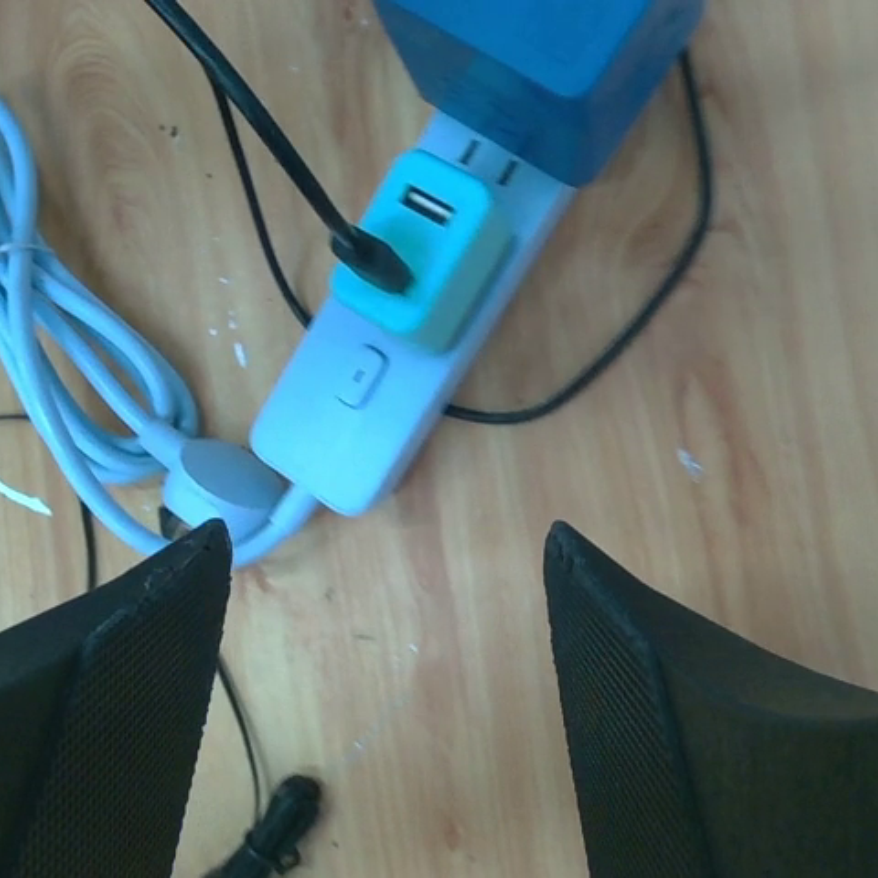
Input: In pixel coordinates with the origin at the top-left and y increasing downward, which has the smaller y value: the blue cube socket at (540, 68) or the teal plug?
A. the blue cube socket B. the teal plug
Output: A
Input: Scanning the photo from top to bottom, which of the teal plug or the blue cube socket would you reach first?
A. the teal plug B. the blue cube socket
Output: B
